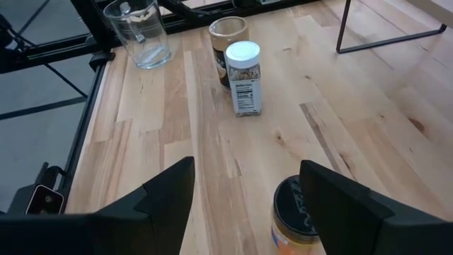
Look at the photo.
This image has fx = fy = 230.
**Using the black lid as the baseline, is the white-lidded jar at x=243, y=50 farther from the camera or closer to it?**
farther

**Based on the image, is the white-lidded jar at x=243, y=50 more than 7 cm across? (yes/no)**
No.

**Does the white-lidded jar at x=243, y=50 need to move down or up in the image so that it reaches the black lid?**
down

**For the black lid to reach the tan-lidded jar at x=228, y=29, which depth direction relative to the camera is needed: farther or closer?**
farther

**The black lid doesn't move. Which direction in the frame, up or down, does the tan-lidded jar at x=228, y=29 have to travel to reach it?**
down

